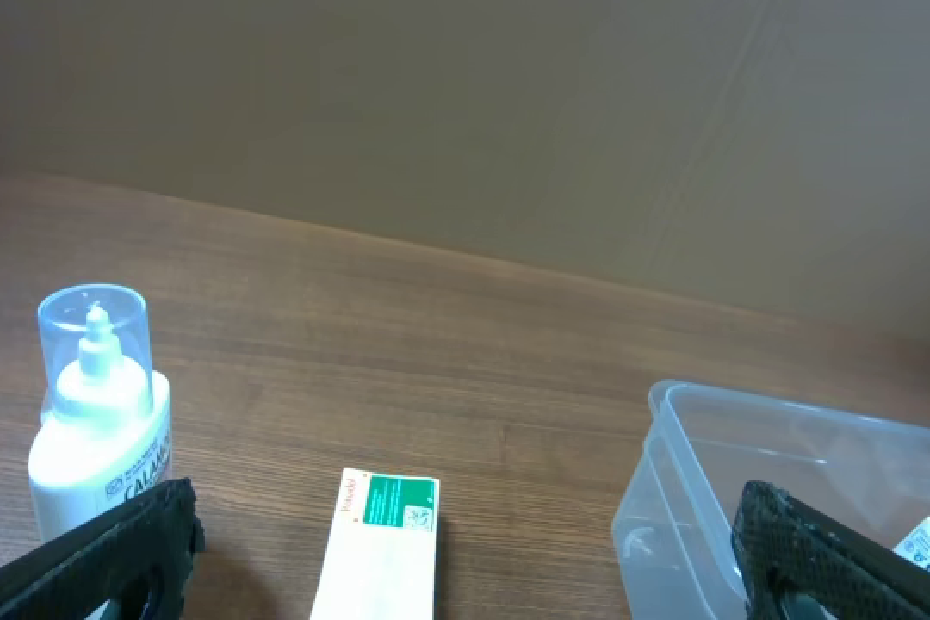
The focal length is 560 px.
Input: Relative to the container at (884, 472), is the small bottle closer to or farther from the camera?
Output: Closer
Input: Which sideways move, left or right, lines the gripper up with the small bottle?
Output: Left
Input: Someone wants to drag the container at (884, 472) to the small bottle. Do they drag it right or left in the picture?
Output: Left
